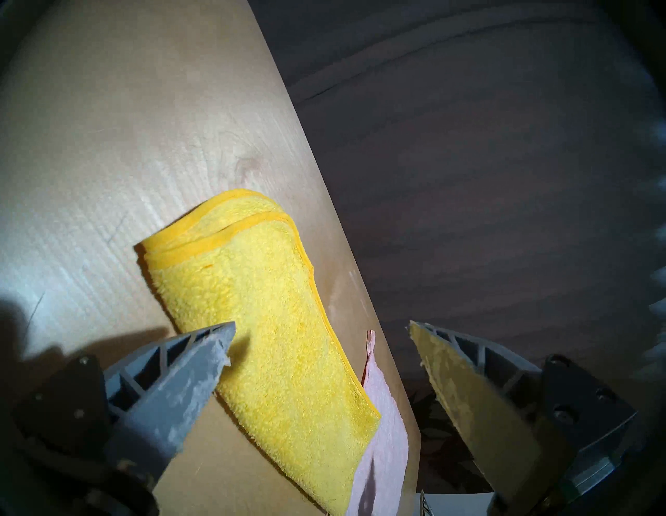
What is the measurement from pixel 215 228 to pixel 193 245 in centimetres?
2.7

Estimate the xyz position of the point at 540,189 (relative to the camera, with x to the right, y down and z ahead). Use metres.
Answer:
(0.732, -0.232, 0.773)

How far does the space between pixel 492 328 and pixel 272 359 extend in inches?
46.59

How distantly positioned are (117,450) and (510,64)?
3.466ft

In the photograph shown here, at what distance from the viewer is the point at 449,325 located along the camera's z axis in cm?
112.8

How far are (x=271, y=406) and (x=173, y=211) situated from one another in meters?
0.176

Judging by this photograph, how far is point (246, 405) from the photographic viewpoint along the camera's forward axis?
0.601 ft

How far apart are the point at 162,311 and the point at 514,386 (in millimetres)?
183

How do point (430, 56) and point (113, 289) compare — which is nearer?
point (113, 289)

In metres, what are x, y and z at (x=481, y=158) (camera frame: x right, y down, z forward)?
(0.512, -0.330, 0.793)

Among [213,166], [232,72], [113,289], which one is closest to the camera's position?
[113,289]

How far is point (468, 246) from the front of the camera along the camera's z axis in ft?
3.096

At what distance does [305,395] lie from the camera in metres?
0.246

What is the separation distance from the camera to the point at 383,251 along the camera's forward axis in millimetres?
1062

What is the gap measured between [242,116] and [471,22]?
0.834 meters

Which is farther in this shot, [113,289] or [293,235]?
[293,235]

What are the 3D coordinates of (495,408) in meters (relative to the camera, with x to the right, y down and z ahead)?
(0.045, 0.041, 0.060)

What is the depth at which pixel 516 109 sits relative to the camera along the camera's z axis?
0.688 m

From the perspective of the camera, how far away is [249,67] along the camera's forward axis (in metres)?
0.286

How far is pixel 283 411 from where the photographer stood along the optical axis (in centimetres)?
21.8

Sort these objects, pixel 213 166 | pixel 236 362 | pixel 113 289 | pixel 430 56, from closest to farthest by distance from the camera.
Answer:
pixel 113 289 → pixel 236 362 → pixel 213 166 → pixel 430 56

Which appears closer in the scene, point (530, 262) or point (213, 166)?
point (213, 166)

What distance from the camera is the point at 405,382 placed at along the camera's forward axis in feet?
4.514
